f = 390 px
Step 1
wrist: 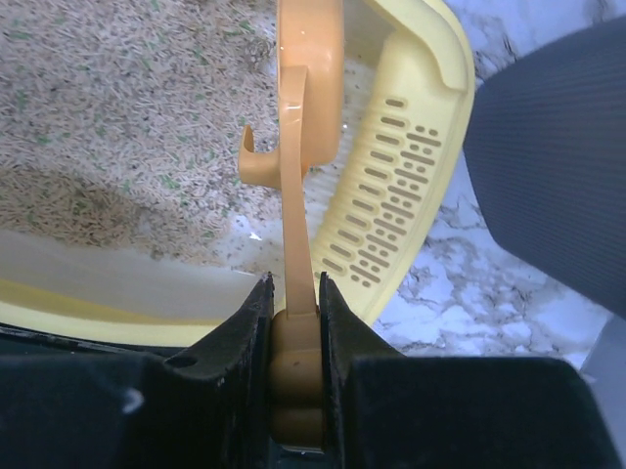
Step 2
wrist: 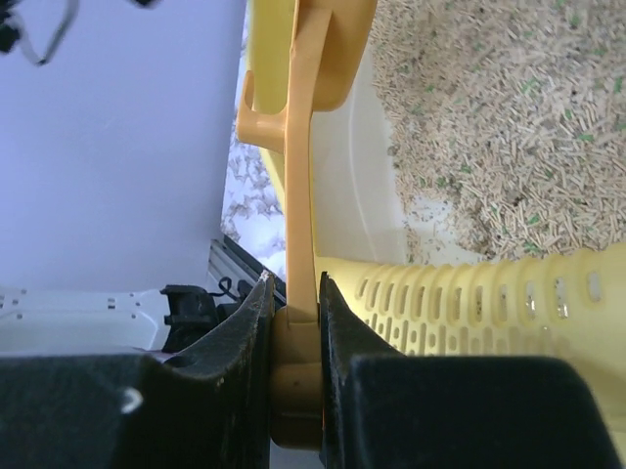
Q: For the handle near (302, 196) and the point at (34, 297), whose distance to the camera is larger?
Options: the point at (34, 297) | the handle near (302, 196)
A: the point at (34, 297)
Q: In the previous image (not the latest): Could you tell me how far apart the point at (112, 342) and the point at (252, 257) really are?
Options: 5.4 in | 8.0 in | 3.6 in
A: 5.4 in
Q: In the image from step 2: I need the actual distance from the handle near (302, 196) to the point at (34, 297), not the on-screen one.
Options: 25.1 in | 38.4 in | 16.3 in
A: 16.3 in
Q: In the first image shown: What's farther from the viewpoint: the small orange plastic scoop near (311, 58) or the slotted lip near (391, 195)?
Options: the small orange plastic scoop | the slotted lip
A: the slotted lip
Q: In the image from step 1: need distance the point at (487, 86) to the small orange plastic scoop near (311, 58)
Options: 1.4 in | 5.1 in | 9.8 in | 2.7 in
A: 9.8 in
